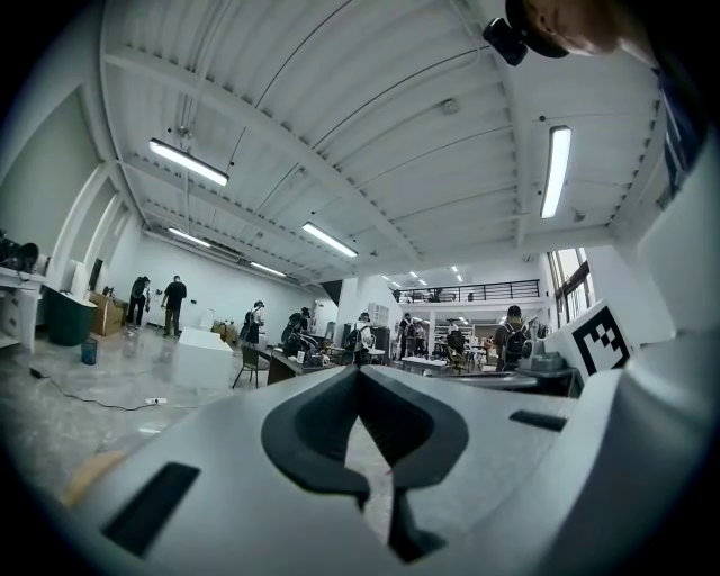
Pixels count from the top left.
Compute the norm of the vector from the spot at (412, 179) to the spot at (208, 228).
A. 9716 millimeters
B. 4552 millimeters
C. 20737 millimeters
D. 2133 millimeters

B.

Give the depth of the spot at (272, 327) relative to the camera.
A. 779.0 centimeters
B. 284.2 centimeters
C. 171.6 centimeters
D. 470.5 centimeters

D.

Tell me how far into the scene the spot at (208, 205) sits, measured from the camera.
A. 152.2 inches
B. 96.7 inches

B.

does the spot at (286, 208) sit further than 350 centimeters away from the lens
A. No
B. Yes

A.

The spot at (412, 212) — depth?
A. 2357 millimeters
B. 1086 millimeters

A.

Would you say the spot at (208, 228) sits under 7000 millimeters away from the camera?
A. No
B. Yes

B.

